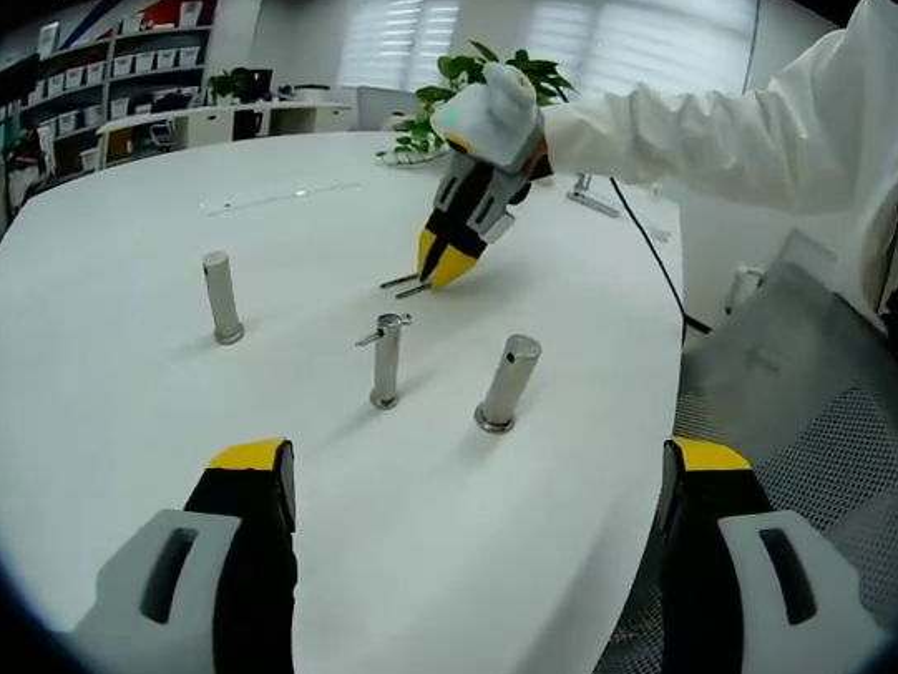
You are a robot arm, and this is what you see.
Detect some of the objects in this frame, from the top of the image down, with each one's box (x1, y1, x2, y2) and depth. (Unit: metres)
green potted plant: [392, 40, 574, 163]; 0.853 m
green potted plant: [207, 68, 246, 105]; 2.098 m
white desk: [96, 101, 352, 169]; 2.727 m

